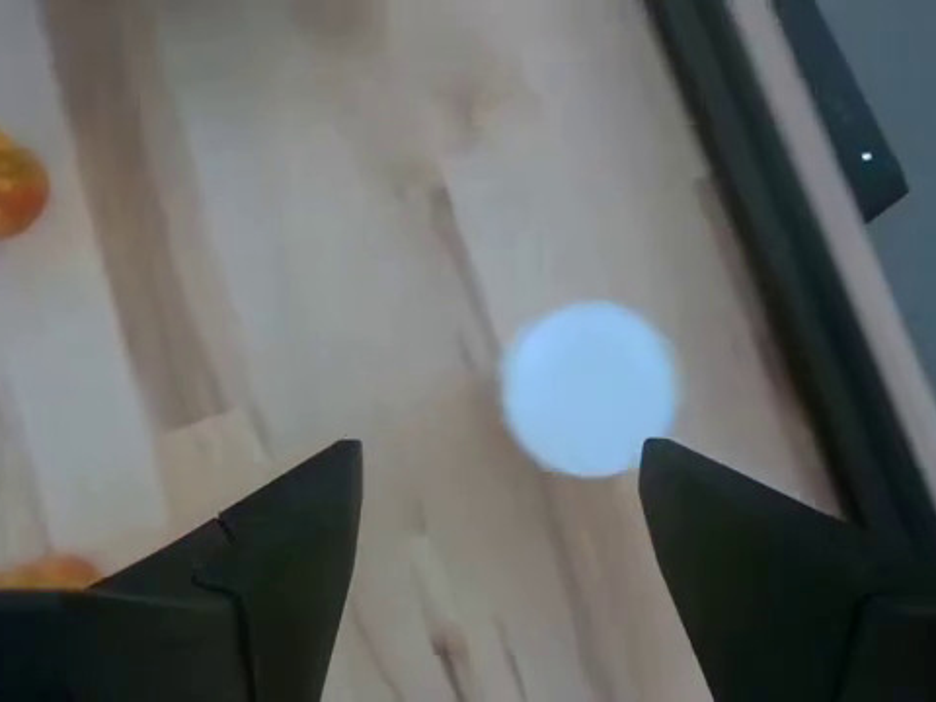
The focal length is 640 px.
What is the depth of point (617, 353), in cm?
16.1
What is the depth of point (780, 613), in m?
0.068
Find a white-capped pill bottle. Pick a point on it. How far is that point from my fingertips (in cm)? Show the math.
Where the fingertips would meet: at (506, 462), depth: about 10.9 cm
White-capped pill bottle: at (589, 387), depth: about 16.1 cm
Forward = object depth - fingertip depth = 16.1 - 10.9 = 5.2 cm
Right of the fingertips: about 2.6 cm
Down from the fingertips: about -1.0 cm
Straight-line distance = sqrt(forward^2 + right^2 + down^2) = sqrt(5.2^2 + 2.6^2 + (-1.0)^2) = 5.9 cm
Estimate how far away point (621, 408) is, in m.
0.161
